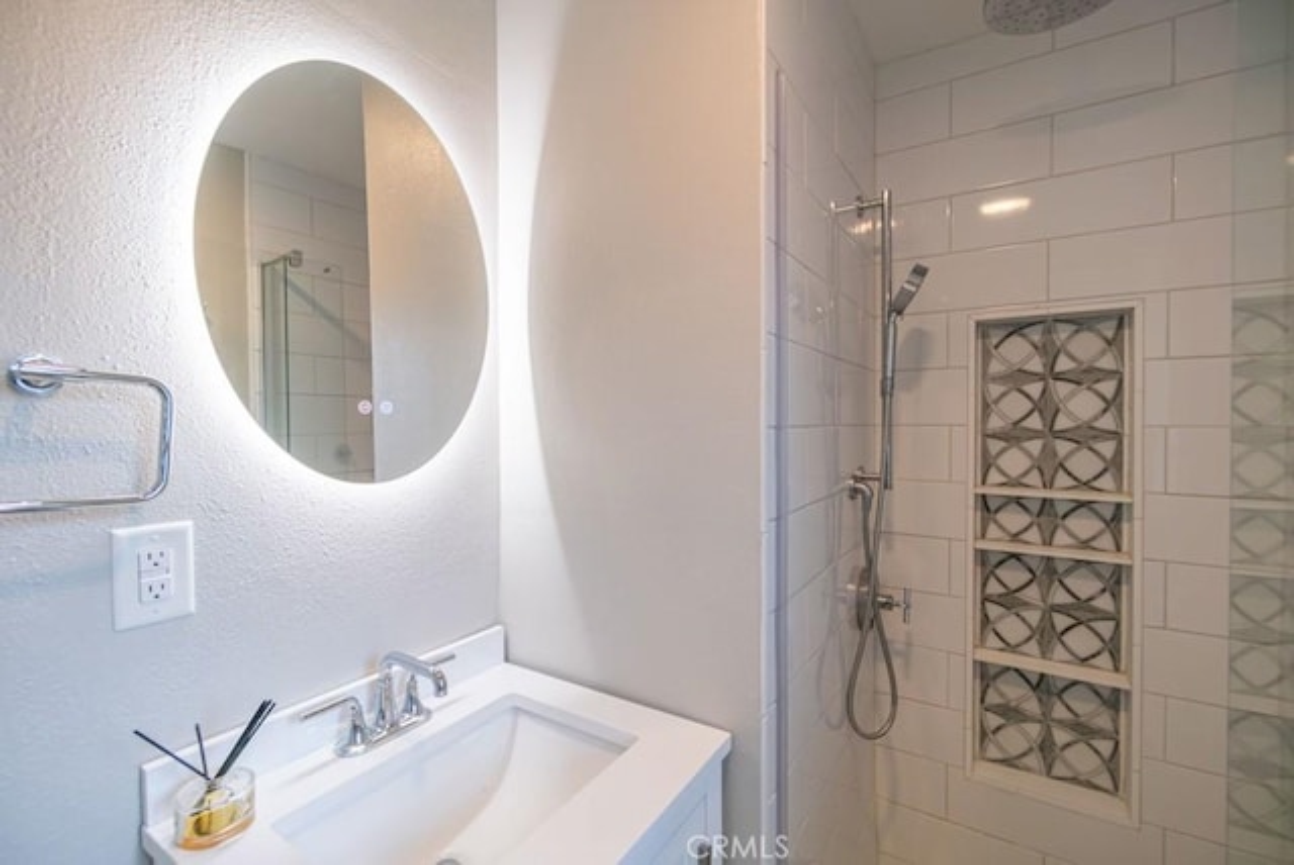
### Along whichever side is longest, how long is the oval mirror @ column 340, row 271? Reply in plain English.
Roughly 63.0 cm.

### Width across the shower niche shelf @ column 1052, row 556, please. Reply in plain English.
My estimate is 34.9 cm.

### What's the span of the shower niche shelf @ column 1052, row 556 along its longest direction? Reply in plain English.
106.3 cm or so.

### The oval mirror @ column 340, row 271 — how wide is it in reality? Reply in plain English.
Just about 42.2 cm.

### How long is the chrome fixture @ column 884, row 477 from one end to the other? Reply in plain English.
I make the chrome fixture @ column 884, row 477 about 117.0 cm.

